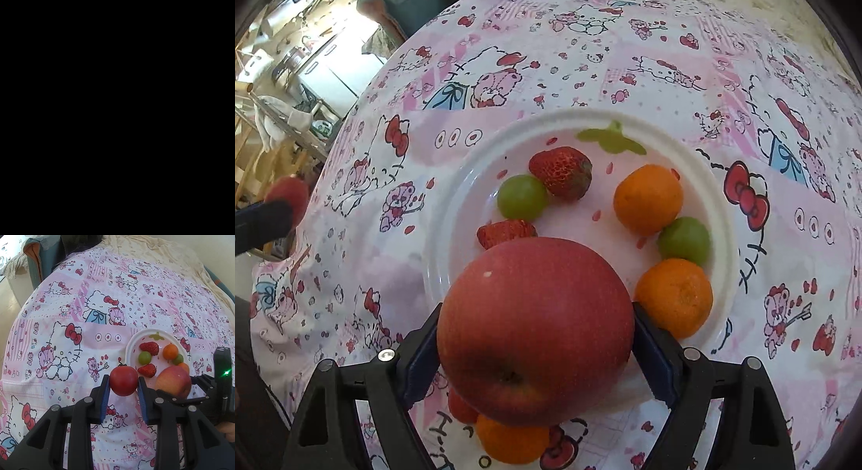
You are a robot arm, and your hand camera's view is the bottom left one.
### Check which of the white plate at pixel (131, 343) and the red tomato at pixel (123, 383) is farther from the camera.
The white plate is the farther one.

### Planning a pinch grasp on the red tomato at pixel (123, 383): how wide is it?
Roughly 2.9 centimetres.

